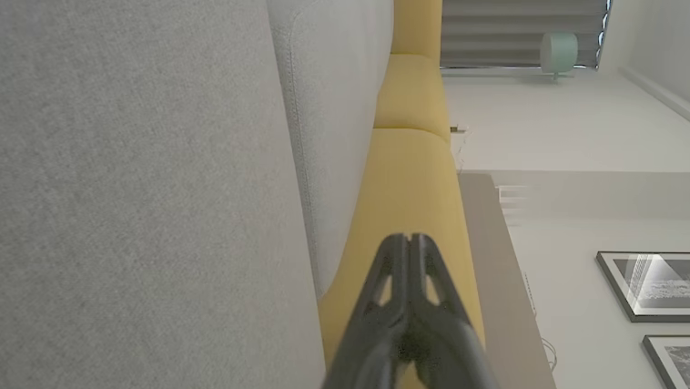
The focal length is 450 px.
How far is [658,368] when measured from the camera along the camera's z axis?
4.395 ft

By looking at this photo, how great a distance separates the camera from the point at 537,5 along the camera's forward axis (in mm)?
3452

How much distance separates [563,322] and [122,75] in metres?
1.717

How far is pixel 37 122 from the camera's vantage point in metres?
0.170

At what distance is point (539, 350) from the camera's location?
3.747 ft

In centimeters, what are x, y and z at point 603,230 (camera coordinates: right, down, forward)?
(126.8, 17.3, 202.9)

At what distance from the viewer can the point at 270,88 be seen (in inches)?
16.54

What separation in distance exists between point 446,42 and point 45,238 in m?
3.858

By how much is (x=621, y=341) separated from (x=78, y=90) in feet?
5.815

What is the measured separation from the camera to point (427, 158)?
5.058 feet

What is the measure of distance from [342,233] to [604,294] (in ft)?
4.274

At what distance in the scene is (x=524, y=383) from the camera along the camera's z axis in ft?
3.493

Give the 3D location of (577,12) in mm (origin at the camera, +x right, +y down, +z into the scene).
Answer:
(1891, -1496, 3432)

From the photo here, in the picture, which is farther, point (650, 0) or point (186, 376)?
point (650, 0)

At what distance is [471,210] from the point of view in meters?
1.804

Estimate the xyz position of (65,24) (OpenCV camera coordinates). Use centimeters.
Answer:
(-10.5, -6.4, 18.1)

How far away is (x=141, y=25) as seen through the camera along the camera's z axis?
225 millimetres

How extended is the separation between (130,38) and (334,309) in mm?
775

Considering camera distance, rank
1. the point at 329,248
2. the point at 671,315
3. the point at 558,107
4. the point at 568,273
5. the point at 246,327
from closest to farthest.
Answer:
the point at 246,327, the point at 329,248, the point at 671,315, the point at 568,273, the point at 558,107

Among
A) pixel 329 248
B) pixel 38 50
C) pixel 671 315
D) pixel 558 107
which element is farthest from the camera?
pixel 558 107

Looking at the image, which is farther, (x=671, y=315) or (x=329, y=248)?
(x=671, y=315)

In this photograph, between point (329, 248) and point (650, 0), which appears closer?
point (329, 248)

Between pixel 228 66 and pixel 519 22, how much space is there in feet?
12.431
